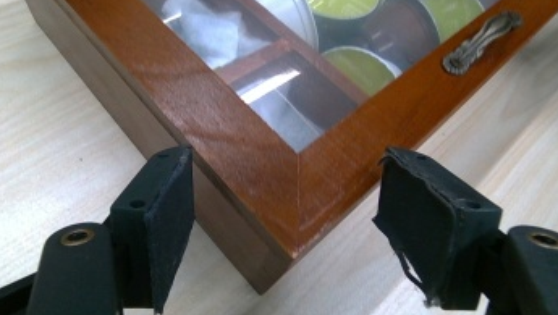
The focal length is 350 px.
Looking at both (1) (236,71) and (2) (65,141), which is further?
(2) (65,141)

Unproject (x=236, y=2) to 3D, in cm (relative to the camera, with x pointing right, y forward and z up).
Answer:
(-1.9, 15.5, 6.9)

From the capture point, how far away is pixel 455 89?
0.133m

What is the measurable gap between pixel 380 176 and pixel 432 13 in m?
0.120

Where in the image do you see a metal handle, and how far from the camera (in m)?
(482,37), 0.144 m

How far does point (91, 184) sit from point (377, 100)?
125 mm

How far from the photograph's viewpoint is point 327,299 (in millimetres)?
146

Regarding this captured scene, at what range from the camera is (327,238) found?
0.524 feet

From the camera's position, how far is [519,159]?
0.207 m

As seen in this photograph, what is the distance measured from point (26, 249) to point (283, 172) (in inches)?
4.35

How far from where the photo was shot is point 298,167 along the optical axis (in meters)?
0.105

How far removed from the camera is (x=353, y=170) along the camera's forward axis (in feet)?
0.311

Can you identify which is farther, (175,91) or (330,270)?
(330,270)

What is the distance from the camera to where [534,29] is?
0.533 ft

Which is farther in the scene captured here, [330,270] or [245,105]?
[330,270]

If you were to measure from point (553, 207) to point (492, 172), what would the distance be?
35mm

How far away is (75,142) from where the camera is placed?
0.522 ft

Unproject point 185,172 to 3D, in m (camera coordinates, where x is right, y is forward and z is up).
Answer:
(-0.024, 0.087, -0.004)
